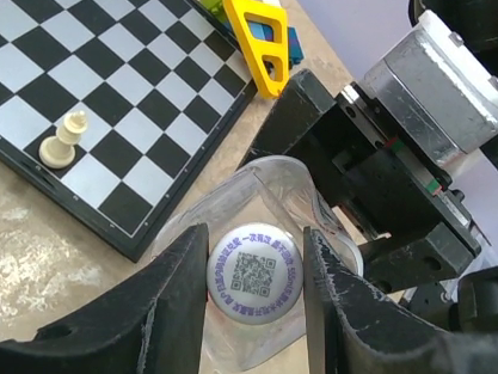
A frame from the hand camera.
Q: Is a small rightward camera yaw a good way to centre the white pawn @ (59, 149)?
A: no
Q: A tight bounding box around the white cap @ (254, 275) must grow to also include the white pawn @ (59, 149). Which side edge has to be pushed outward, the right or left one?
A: left
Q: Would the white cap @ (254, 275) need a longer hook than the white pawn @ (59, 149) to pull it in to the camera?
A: no
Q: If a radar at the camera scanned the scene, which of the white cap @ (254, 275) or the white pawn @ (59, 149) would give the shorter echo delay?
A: the white cap
